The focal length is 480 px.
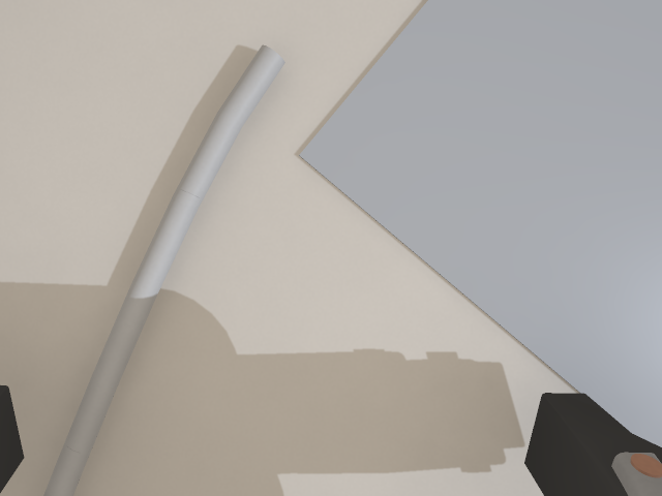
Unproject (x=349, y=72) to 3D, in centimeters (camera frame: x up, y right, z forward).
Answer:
(3.9, 0.4, 10.8)

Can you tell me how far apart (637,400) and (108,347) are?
0.391 feet

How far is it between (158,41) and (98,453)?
9.6cm

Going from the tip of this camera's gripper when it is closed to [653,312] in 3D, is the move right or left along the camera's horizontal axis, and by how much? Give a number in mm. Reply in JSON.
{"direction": "right", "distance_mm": 83}

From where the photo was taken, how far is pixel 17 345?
10.7cm

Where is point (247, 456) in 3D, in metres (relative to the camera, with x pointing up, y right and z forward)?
(-0.049, -0.020, 0.111)

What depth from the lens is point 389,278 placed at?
111 mm

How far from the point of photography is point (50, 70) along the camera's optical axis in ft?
0.34

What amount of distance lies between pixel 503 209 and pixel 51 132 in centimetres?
10.3

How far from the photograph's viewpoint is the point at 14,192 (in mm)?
105

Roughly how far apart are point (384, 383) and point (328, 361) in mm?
14

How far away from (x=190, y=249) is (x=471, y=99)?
7.1cm

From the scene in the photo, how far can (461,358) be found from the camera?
0.11m

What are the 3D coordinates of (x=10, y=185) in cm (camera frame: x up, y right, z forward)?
(1.4, -7.3, 10.5)

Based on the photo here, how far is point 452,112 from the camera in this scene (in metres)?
0.11

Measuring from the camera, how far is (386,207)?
0.358ft

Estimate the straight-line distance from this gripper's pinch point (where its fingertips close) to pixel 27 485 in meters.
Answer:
0.06

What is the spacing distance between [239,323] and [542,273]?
0.07m

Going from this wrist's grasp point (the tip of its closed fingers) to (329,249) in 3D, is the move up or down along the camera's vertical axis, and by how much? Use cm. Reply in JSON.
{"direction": "up", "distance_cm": 3.7}

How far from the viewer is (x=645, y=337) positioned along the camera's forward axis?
0.374 feet

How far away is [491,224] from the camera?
0.363ft
